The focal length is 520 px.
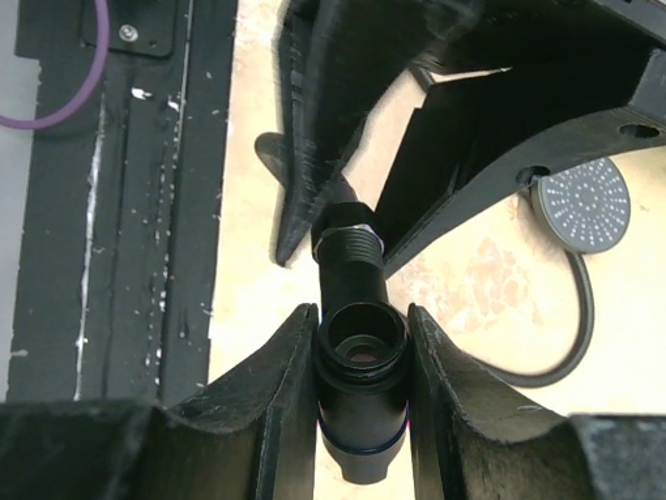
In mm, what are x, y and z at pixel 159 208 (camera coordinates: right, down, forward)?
(-147, -36, 449)

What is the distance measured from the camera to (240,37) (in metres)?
0.469

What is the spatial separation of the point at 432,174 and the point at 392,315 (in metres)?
0.052

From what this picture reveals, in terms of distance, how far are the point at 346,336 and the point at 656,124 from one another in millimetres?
83

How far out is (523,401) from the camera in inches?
3.02

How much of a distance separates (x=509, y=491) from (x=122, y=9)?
0.494 meters

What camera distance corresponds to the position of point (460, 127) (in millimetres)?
148

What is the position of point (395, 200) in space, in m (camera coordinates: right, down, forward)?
(0.021, -0.017, 0.174)

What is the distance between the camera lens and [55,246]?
16.77 inches

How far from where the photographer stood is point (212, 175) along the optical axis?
46.3 centimetres

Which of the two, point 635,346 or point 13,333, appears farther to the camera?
point 635,346

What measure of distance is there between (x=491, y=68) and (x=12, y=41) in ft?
1.395

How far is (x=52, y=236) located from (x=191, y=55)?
193mm

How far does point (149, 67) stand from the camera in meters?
0.449

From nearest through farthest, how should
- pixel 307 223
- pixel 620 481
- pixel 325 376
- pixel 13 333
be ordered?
pixel 620 481
pixel 325 376
pixel 307 223
pixel 13 333

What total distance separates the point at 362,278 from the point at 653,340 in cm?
56.3

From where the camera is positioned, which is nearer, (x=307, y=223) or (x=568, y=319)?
(x=307, y=223)

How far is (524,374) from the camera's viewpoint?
525mm

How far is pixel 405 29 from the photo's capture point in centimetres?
9.2

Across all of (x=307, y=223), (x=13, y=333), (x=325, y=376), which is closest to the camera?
(x=325, y=376)

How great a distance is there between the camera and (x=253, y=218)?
46.9 cm

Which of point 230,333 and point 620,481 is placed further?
point 230,333

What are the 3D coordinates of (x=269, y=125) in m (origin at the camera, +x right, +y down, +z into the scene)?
(-0.057, -0.113, 0.474)
